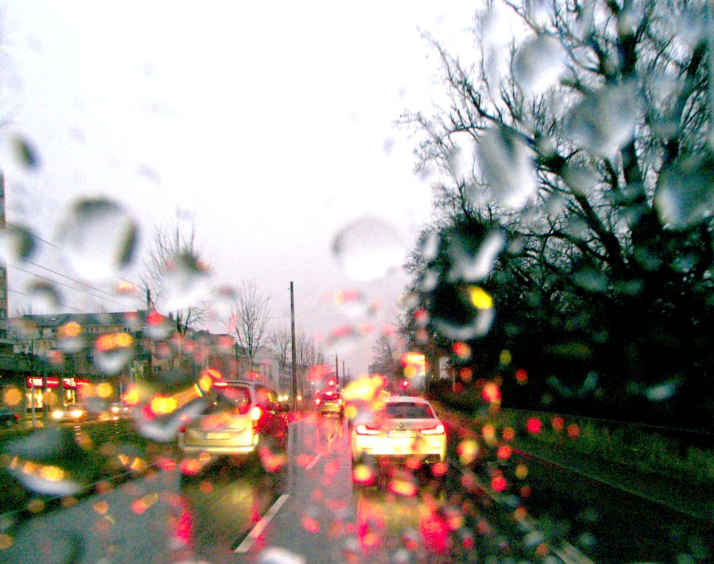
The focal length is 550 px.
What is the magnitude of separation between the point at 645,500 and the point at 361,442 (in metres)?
4.63

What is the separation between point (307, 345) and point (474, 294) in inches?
828

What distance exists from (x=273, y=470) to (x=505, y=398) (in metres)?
16.2

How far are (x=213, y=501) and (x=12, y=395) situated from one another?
56640 millimetres

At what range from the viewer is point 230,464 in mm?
10078

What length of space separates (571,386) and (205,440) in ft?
39.6

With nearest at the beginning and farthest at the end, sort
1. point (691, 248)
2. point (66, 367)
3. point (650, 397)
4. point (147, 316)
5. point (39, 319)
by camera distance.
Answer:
point (650, 397) → point (691, 248) → point (147, 316) → point (39, 319) → point (66, 367)

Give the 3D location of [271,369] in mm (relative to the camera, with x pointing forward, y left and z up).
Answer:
(10540, 1657, -1687)

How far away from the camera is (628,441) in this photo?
31.2ft

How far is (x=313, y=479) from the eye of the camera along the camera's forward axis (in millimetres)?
9448

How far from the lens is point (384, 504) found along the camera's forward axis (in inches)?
363

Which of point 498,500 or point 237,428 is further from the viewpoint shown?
point 237,428

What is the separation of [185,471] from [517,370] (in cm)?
1467

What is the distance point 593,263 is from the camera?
17147 millimetres

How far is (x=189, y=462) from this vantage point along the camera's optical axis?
33.2 feet

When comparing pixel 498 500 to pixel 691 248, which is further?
pixel 691 248

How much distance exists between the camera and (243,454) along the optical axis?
10.2 meters

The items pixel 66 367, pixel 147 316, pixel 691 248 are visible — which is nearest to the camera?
pixel 691 248

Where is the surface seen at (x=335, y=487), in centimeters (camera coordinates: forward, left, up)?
(919, 37, -357)

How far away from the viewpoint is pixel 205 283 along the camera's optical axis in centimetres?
1703

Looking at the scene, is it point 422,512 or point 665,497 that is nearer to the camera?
point 665,497

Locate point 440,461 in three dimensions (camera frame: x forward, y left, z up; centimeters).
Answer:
(939, -151, -316)

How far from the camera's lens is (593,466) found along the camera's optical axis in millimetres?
11066
